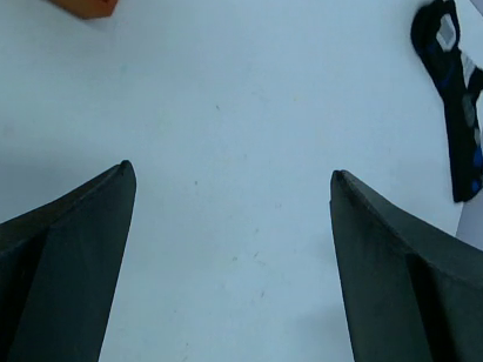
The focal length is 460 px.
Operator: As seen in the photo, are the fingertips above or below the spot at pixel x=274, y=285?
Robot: The fingertips appear above the spot at pixel x=274, y=285 in the photo.
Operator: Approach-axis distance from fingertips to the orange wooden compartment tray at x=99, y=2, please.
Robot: The orange wooden compartment tray at x=99, y=2: 7.0 in.
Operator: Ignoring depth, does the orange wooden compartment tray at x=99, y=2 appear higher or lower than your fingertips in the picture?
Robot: The orange wooden compartment tray at x=99, y=2 is higher in the picture.
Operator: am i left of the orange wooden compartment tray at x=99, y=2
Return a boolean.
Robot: False
